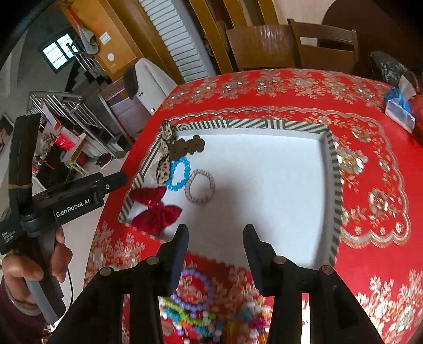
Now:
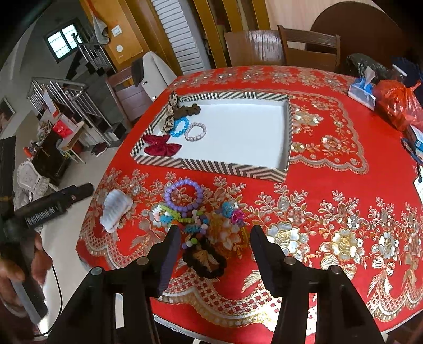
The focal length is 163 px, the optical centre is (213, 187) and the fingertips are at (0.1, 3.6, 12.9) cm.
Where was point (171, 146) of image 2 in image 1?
[168, 210]
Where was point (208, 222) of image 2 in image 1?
[222, 327]
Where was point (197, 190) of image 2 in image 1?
[206, 286]
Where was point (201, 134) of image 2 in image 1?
[208, 193]
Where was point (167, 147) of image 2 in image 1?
[163, 213]
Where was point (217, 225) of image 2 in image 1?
[233, 330]
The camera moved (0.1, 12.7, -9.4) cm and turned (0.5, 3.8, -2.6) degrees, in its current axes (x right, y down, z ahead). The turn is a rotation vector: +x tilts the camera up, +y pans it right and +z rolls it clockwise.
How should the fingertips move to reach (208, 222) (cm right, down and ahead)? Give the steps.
Same point in image 1: (222, 327)
Lens distortion: too large to triangulate
Depth by eye ≈ 24.0 cm
Right of the camera = (x − centre x) × depth ÷ focal length = (208 − 213) × 24.0 ÷ 163 = -0.7 cm
Down from the camera = (y − centre y) × depth ÷ focal length = (222 − 187) × 24.0 ÷ 163 = 5.2 cm
From the fingertips = (right, down, depth) − fingertips = (-0.7, 5.2, 24.0) − (0.1, 3.6, 12.9) = (-0.8, 1.6, 11.1) cm
Between the fingers? no
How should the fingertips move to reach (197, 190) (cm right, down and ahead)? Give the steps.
Same point in image 1: (206, 286)
Lens distortion: too large to triangulate
Depth by eye ≈ 27.9 cm
Right of the camera = (x − centre x) × depth ÷ focal length = (197 − 213) × 27.9 ÷ 163 = -2.7 cm
Down from the camera = (y − centre y) × depth ÷ focal length = (190 − 187) × 27.9 ÷ 163 = 0.5 cm
From the fingertips = (right, down, depth) − fingertips = (-2.7, 0.5, 27.9) − (0.1, 3.6, 12.9) = (-2.8, -3.1, 15.0) cm
Between the fingers? no
